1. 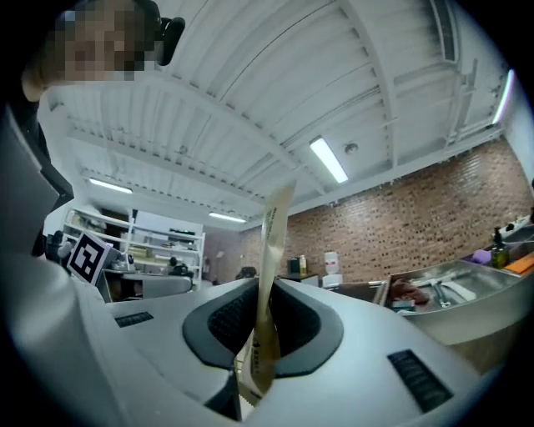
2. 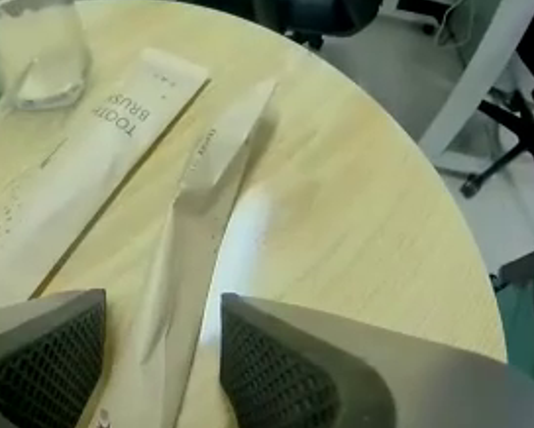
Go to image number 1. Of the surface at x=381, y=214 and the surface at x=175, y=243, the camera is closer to the surface at x=381, y=214.
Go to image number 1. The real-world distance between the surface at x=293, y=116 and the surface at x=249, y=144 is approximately 3.1 feet.
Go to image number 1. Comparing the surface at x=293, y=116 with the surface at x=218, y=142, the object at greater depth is the surface at x=218, y=142.
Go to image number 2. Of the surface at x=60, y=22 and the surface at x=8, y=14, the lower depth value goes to the surface at x=8, y=14.
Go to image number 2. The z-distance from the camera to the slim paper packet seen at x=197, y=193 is 0.5 feet.
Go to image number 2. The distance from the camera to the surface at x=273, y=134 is 0.6 feet.
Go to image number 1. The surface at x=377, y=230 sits 7.4 feet from the camera.
